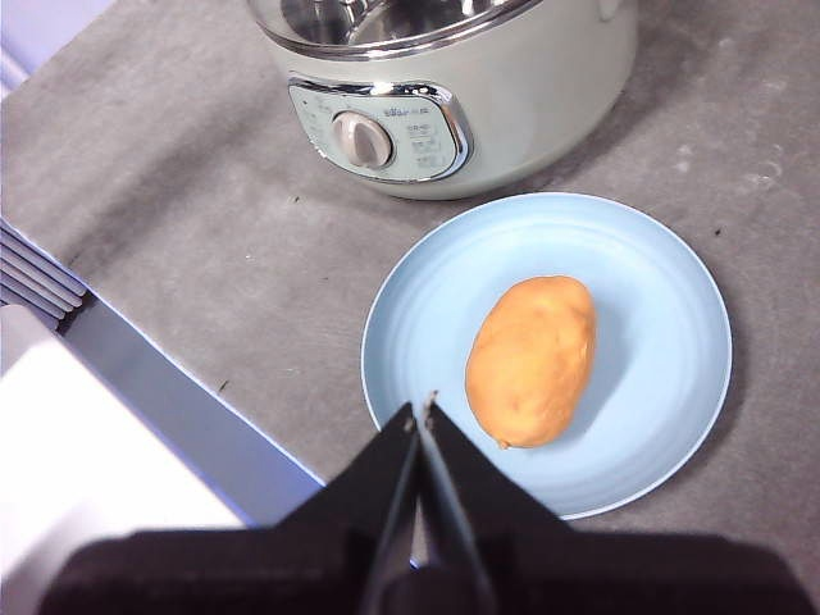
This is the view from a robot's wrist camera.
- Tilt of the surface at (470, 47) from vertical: 10°
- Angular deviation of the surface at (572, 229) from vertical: 61°
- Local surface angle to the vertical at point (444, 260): 60°
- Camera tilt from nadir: 34°
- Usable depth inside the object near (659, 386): 0.7 inches
